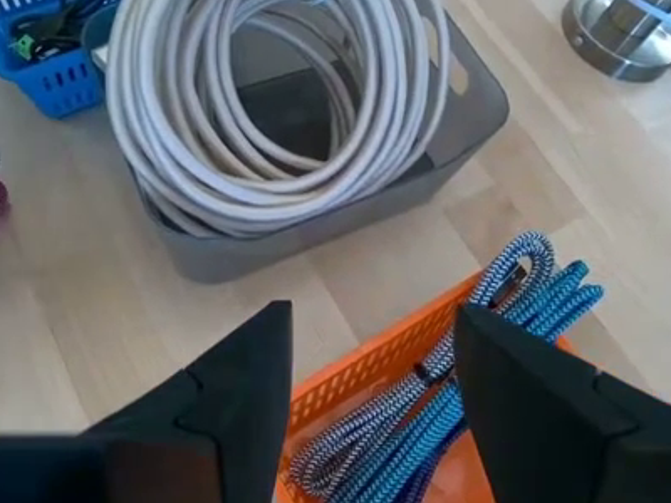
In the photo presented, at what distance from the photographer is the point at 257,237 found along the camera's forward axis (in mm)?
267

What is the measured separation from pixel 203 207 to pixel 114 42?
3.04 inches

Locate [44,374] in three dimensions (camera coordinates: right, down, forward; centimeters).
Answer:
(-14.7, 6.2, 27.4)

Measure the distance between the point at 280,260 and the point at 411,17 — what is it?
0.489ft

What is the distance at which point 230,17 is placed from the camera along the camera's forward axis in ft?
0.777

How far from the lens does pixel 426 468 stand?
25.2cm

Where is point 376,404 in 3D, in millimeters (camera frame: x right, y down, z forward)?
(19, 71, 256)

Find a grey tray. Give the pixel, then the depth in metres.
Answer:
(455,118), 0.351 metres

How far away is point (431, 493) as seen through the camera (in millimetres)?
280

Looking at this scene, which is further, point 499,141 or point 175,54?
point 499,141

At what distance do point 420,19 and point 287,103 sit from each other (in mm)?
116

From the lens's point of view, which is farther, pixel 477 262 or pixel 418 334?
pixel 477 262

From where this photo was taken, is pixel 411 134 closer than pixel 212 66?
No

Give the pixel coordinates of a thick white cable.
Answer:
(272, 76)

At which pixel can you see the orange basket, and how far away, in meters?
(371, 359), 0.258 meters

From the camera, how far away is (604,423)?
0.063 meters

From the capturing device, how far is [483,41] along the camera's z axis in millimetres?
422

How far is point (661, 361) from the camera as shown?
1.106ft

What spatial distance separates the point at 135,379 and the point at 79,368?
28 mm

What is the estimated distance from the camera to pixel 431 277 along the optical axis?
33.3 cm
